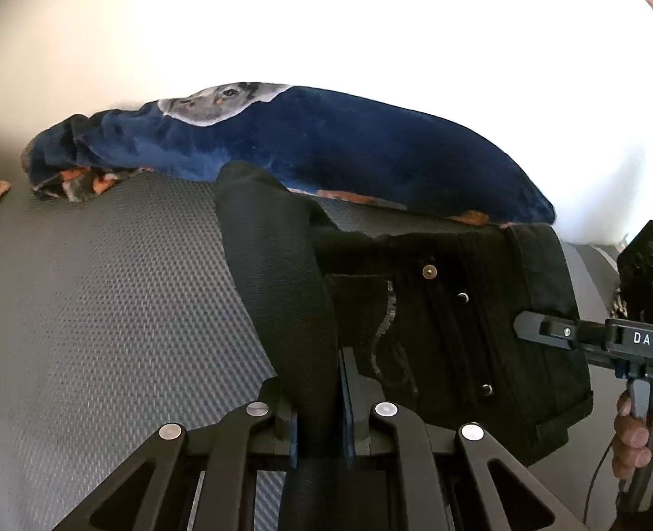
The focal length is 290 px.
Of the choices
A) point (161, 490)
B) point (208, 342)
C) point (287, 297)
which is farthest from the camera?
point (208, 342)

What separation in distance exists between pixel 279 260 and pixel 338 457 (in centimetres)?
8.2

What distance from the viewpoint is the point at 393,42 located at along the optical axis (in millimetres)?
251

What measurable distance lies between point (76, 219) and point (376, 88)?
0.37 m

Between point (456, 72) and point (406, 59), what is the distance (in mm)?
72

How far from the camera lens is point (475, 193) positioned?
1.056 feet

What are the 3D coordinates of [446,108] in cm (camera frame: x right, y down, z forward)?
(16.1, -21.2, 31.7)

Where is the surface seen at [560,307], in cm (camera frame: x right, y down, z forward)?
(16.6, 2.7, 15.0)

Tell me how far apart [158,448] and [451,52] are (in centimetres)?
42.8

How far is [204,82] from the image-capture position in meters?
0.26

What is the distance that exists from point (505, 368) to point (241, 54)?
377 mm

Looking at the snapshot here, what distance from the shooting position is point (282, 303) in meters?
0.11

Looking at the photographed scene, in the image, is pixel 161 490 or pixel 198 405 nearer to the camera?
pixel 161 490

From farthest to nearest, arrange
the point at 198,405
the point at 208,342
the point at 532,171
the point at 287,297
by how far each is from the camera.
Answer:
the point at 532,171
the point at 208,342
the point at 198,405
the point at 287,297

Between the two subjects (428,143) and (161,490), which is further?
(428,143)

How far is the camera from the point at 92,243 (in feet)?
0.66

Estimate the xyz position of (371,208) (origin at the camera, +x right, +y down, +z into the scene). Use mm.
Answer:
(52, -66, 325)

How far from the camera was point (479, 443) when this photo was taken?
5.9cm

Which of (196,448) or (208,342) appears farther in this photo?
(208,342)

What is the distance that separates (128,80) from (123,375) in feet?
1.07

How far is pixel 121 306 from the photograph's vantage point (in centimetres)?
17.9

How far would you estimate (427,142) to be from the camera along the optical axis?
27.9cm

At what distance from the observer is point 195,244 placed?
0.23 m
